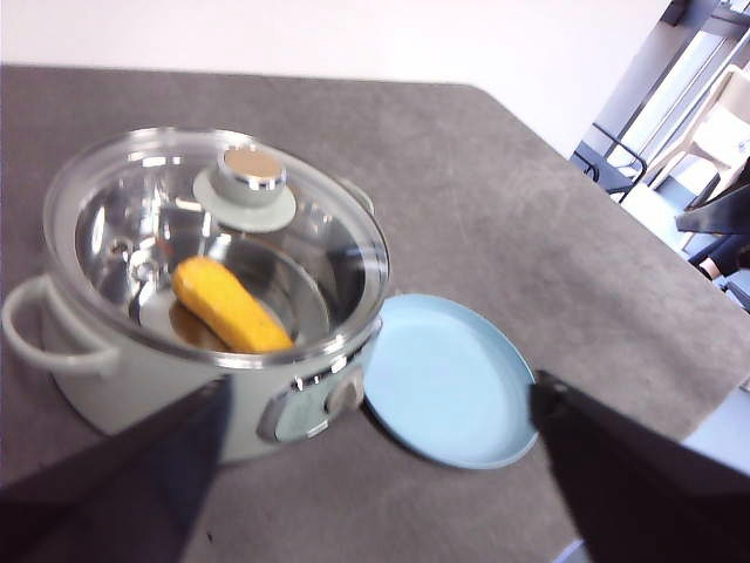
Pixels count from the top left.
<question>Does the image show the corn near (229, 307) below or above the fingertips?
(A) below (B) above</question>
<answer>B</answer>
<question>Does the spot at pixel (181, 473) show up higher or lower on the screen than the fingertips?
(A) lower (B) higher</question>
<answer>A</answer>
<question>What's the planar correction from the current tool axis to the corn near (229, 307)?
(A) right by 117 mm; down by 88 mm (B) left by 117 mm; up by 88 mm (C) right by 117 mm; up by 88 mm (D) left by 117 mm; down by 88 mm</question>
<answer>D</answer>
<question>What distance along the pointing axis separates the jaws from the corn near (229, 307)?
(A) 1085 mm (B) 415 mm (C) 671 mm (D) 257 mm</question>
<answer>D</answer>
